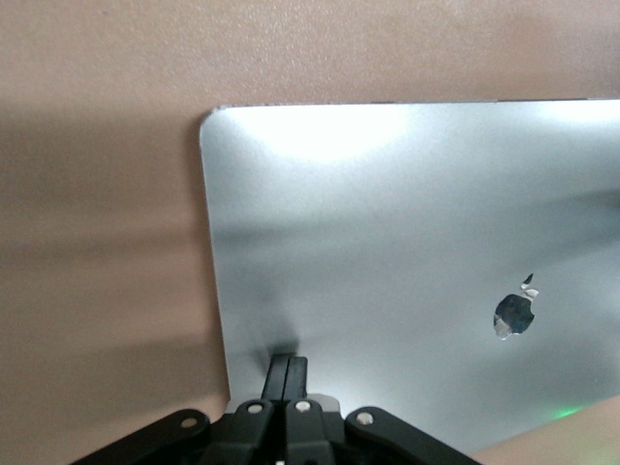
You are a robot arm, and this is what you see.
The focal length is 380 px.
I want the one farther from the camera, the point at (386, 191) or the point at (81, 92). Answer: The point at (386, 191).
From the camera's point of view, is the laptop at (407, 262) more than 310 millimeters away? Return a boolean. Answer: False
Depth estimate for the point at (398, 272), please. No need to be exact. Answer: 171 millimeters.
